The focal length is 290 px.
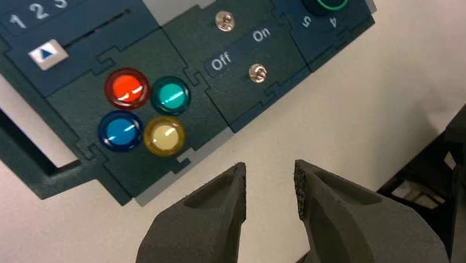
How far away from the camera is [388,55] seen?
417mm

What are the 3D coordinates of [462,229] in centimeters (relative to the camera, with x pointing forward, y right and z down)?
(37.0, 30.6, 13.1)

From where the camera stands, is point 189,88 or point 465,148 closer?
point 189,88

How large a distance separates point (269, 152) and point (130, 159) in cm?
18.2

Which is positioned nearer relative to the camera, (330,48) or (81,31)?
(81,31)

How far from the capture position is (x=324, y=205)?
9.9cm

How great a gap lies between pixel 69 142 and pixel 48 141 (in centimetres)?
6.7

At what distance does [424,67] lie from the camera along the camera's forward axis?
1.463ft

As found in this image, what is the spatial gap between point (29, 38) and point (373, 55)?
40.1cm

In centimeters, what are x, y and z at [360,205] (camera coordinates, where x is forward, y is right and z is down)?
(8.7, 3.9, 2.2)

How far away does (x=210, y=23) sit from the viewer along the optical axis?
0.812 ft

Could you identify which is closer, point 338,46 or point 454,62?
point 338,46

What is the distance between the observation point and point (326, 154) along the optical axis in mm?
402

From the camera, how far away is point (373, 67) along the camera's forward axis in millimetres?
410

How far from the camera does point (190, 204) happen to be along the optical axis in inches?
3.65

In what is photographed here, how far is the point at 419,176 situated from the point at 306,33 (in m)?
0.357

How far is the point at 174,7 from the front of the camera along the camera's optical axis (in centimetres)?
23.7
